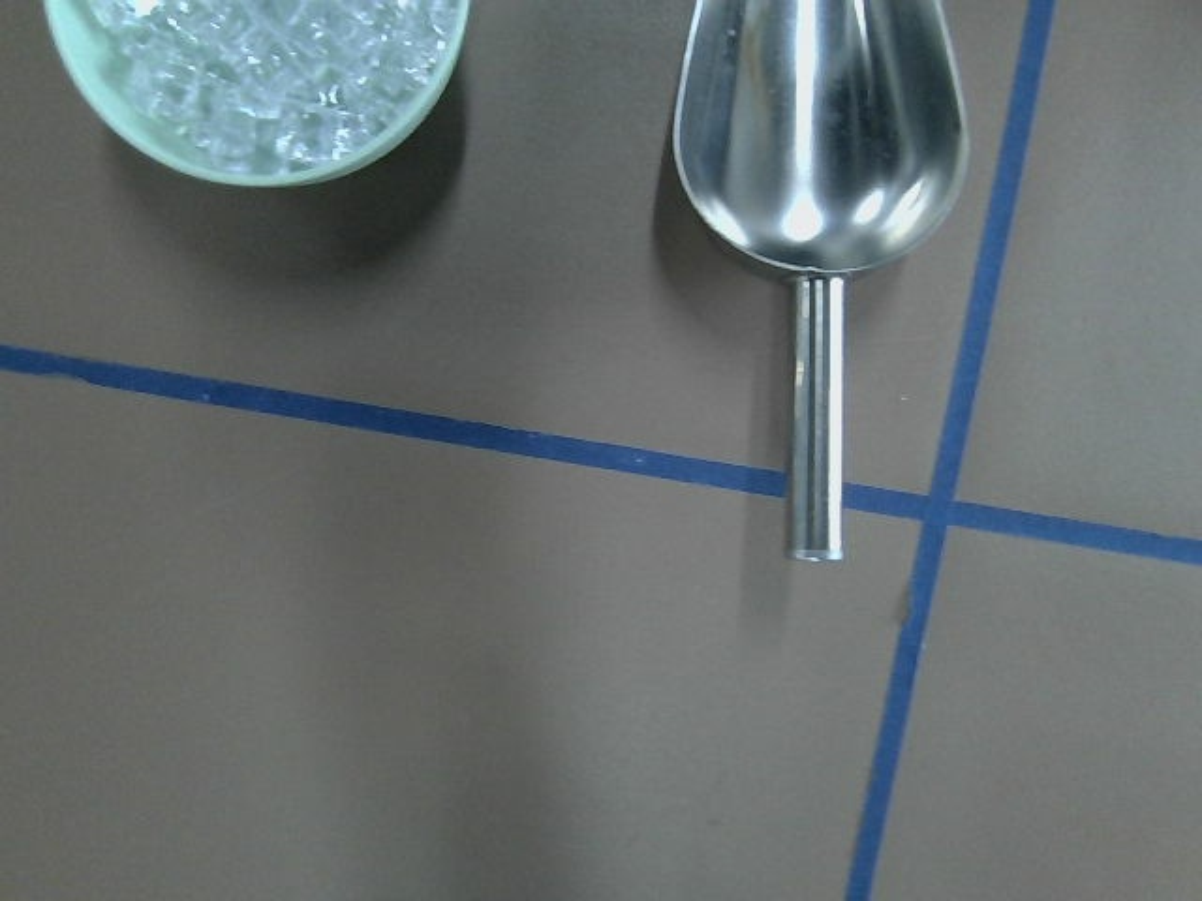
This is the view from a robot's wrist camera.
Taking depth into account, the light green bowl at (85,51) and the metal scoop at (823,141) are 24.6 centimetres apart.
